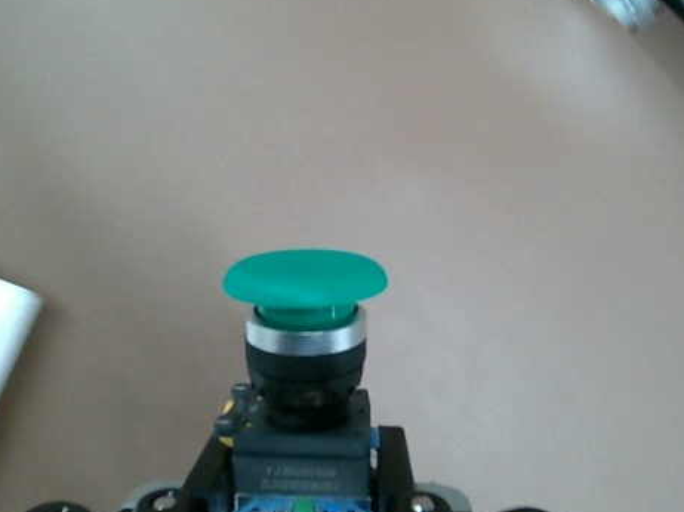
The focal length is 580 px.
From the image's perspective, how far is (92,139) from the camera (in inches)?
16.22

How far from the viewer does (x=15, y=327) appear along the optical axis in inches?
14.96

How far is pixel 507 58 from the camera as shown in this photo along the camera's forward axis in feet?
1.381

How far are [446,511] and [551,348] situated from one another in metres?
0.300

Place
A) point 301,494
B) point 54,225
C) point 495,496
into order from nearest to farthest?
point 301,494 < point 495,496 < point 54,225

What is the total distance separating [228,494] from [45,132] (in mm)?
359

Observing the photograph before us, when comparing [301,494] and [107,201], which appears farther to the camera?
[107,201]

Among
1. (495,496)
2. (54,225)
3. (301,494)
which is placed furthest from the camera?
(54,225)

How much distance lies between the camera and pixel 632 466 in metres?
0.376

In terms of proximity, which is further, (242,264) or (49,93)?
(49,93)

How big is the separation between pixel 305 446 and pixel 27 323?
333mm

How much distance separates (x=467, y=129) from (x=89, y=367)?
311 millimetres

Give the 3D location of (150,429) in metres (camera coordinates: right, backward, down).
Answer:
(-0.128, -0.383, 0.116)

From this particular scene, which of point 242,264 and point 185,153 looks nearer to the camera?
point 242,264

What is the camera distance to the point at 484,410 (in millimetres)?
383

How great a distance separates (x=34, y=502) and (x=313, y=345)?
1.132 ft

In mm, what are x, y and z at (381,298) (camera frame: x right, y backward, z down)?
(27, -394, 29)

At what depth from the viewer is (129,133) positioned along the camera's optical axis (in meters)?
0.413

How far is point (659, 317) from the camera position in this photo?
0.391m

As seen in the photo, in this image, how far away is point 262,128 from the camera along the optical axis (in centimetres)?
41.4

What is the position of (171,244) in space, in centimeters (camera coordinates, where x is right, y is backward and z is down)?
(-11.9, -40.1, -0.8)

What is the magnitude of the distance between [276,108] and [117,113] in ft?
0.377

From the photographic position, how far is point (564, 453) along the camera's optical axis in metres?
0.378
